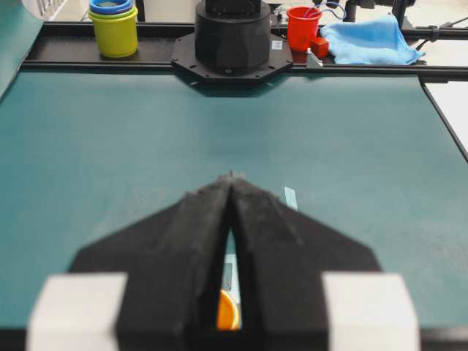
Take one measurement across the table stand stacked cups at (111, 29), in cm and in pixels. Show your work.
Real span ≈ 6.6 cm
Edge pixels: (93, 29), (136, 29)
Apparent span = 136 - 93 = 43 px
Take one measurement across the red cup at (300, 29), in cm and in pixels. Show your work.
Real span ≈ 4.8 cm
Edge pixels: (287, 29), (317, 29)
Apparent span = 317 - 287 = 30 px
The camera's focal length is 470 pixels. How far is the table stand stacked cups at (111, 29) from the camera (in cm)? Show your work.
Distance from the camera = focal length · real span / apparent span = 470 · 6.6 / 43 = 72.1 cm
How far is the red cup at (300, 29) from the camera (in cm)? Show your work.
Distance from the camera = focal length · real span / apparent span = 470 · 4.8 / 30 = 75.2 cm
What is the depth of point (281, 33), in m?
0.805
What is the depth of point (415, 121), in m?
0.630
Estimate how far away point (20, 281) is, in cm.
41.1
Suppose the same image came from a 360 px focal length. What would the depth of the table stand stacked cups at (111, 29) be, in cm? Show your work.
Distance from the camera = focal length · real span / apparent span = 360 · 6.6 / 43 = 55.3 cm
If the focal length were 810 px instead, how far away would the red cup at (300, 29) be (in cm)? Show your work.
Distance from the camera = focal length · real span / apparent span = 810 · 4.8 / 30 = 129.6 cm
